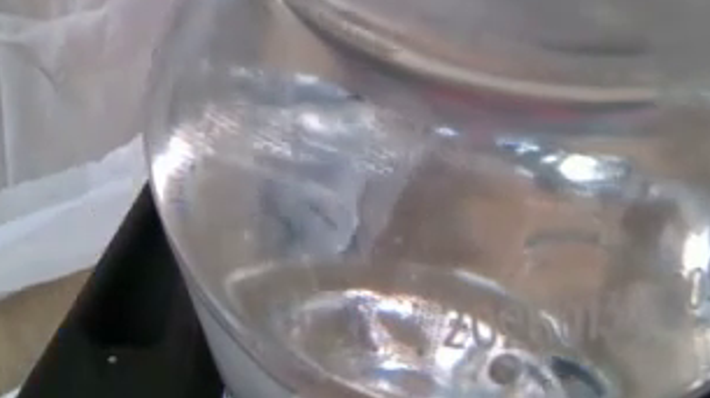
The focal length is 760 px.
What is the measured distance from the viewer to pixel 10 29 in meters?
0.365

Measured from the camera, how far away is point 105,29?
383 millimetres

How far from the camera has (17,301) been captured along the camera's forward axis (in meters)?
0.317

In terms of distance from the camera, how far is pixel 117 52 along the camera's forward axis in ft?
1.259

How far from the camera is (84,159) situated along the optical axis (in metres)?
0.353
